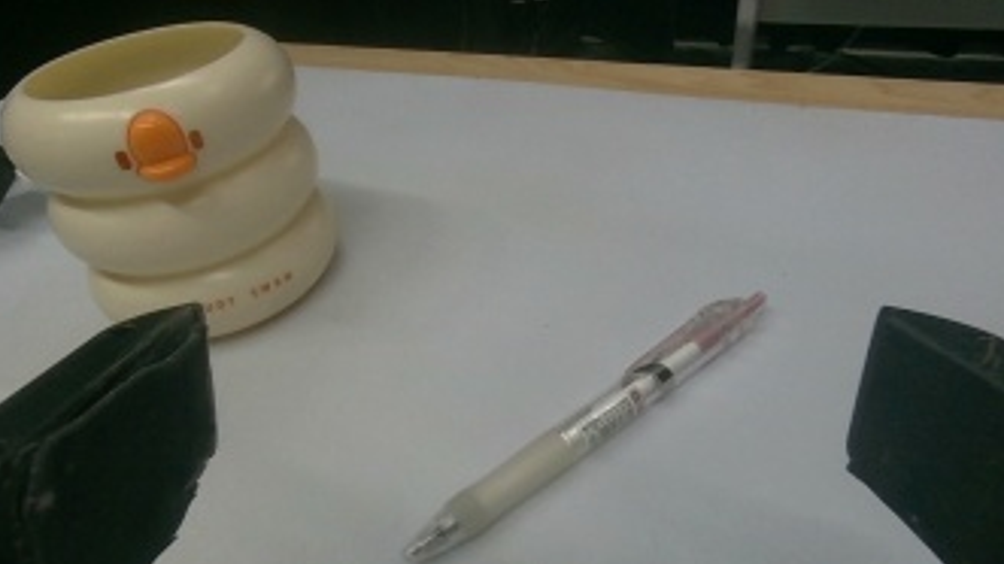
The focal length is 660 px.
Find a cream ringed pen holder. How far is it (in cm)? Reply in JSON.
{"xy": [159, 137], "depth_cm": 20.2}
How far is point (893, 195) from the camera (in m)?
0.280
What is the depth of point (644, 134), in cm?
35.2
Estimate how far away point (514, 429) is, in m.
0.208
